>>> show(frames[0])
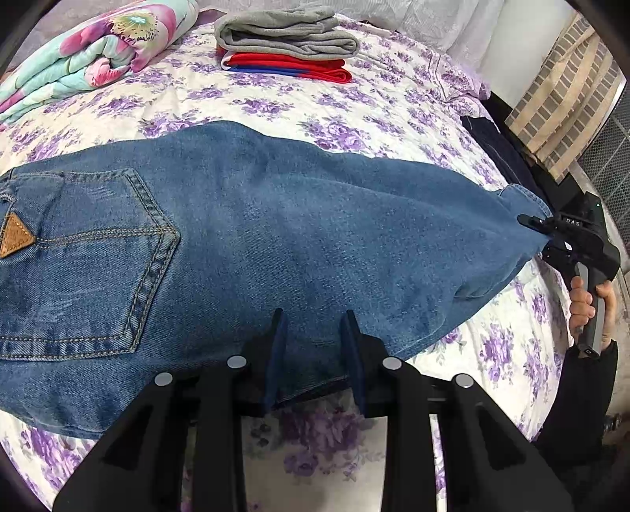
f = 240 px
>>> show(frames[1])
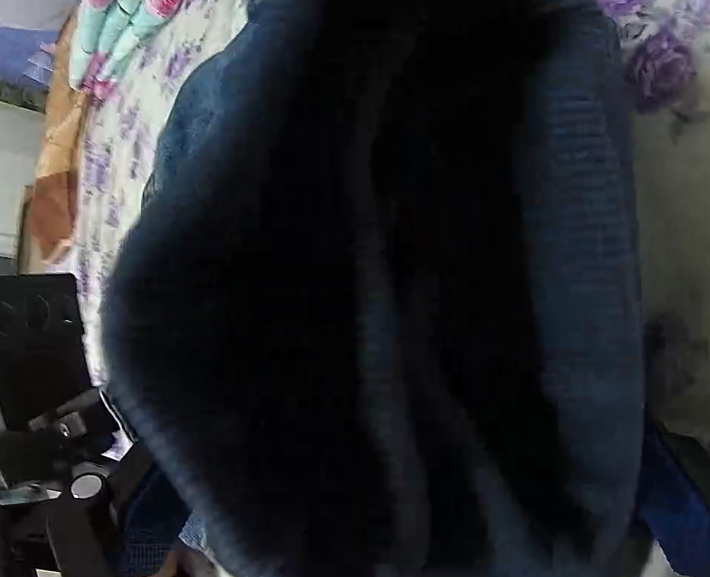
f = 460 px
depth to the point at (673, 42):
8.0 centimeters
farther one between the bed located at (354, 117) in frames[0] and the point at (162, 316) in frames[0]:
the bed located at (354, 117) in frames[0]
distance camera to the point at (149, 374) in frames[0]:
7.3 centimeters
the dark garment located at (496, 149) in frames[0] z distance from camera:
45.4 centimeters
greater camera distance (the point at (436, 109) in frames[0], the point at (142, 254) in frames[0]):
the point at (436, 109) in frames[0]
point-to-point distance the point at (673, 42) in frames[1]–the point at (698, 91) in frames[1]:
1.6 centimeters
